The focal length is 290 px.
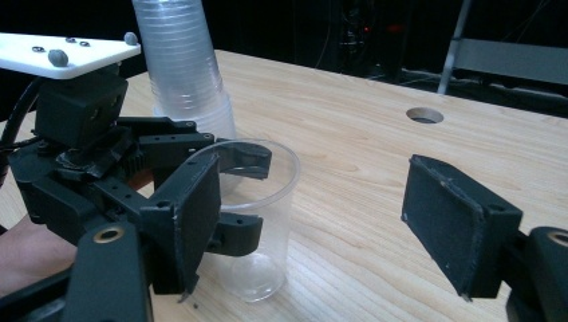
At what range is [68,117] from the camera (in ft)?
0.46

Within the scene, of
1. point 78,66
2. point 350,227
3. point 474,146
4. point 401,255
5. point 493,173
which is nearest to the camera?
point 78,66

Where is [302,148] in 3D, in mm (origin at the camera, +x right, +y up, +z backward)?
(23, 15, -364)

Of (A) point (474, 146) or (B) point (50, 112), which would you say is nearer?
(B) point (50, 112)

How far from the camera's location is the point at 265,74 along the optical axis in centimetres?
58.1

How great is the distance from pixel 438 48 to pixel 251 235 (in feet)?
6.79

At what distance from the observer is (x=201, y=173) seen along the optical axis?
8.4 cm

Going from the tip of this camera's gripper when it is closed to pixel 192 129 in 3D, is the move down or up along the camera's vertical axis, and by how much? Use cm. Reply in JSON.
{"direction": "up", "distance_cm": 2.9}

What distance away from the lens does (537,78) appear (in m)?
1.33

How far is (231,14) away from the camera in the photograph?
159.3cm

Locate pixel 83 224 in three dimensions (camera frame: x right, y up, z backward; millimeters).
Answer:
(-90, -29, -130)

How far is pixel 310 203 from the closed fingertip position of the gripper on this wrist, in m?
0.18

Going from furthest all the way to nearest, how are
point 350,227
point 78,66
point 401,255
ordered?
1. point 350,227
2. point 401,255
3. point 78,66

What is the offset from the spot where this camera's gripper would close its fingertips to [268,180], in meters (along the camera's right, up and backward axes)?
(-0.019, -0.007, -0.093)

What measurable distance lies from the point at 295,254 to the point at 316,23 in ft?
5.03

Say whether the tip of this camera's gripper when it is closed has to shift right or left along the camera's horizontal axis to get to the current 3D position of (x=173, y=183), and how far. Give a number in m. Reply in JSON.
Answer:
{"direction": "left", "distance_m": 0.039}

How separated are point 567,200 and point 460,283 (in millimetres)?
298

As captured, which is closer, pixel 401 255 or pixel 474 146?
pixel 401 255

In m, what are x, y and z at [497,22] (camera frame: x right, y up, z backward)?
(1.078, 0.697, -1.455)

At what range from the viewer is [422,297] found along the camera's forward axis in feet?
0.68

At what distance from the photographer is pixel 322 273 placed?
225mm

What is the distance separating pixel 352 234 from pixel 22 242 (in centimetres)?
22.9

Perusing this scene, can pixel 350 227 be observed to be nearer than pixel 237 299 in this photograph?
No

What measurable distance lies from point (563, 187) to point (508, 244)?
0.31 m

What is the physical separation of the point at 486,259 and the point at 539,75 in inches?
68.14

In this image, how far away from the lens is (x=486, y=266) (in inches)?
2.68

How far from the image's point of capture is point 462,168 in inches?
12.46
